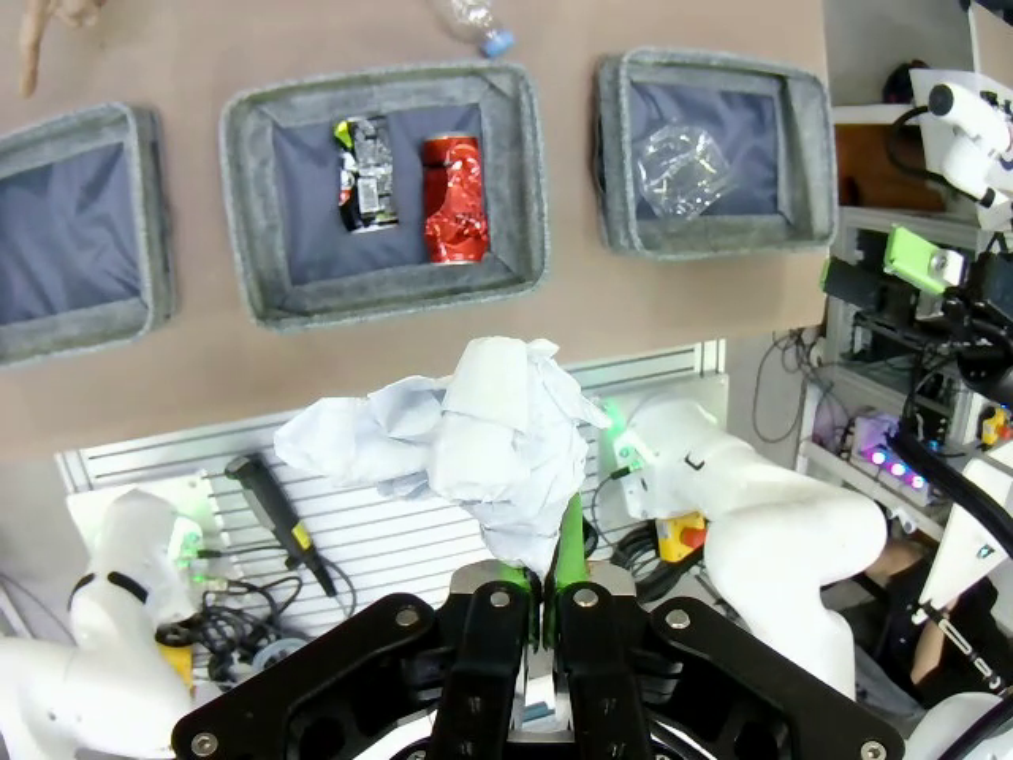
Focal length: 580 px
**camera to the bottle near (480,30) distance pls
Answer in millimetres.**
495 millimetres

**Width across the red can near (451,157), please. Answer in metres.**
0.055 metres

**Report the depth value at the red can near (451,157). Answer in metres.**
0.502 metres

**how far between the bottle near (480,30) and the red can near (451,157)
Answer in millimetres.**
143 millimetres

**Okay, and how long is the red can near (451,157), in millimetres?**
123 millimetres

